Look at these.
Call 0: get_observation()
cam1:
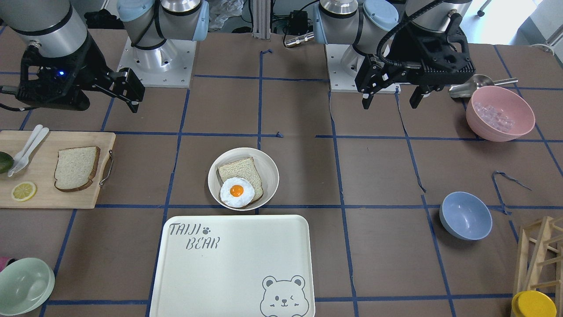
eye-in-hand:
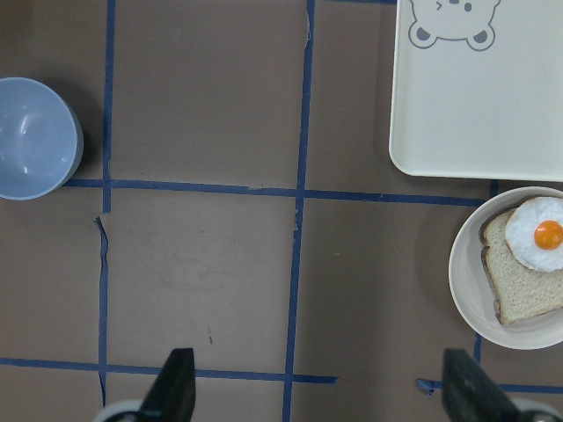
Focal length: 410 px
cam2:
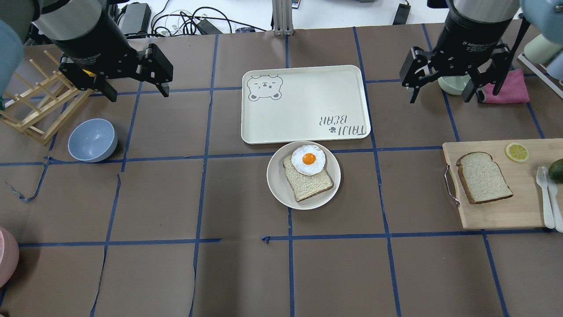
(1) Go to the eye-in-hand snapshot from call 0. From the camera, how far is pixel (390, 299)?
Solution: Maybe 517 mm.
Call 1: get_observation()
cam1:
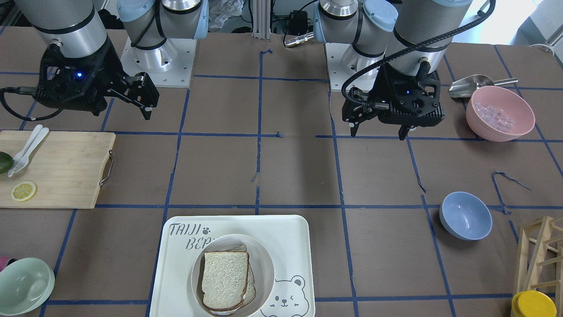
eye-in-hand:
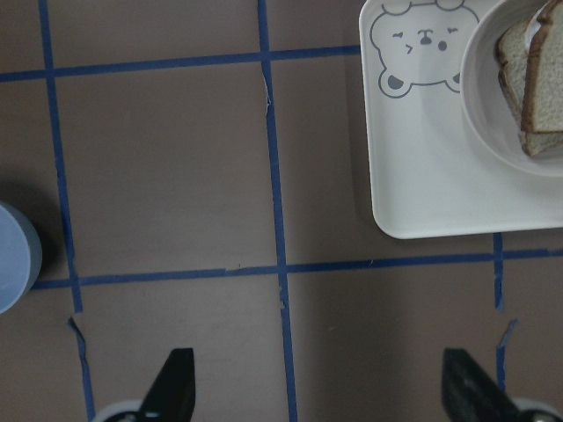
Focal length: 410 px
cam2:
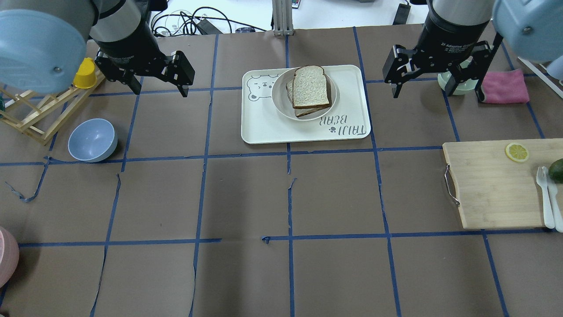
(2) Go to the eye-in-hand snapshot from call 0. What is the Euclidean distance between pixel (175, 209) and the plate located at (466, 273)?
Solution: Estimated: 372 mm.
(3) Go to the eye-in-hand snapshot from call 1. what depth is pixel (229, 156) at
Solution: It's roughly 463 mm from the lens.
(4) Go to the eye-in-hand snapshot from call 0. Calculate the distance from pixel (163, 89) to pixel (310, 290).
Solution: About 308 mm.
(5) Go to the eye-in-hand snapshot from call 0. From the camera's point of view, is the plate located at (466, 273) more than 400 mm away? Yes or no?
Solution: yes
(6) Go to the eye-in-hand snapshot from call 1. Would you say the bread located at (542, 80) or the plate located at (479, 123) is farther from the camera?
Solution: Farther: the plate
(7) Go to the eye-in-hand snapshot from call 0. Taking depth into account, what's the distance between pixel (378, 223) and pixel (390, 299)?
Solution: It's about 98 mm.
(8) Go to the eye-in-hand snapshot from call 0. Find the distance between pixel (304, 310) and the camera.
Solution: Estimated at 518 mm.
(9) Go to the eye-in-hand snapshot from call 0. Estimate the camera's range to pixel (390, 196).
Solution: Around 508 mm.
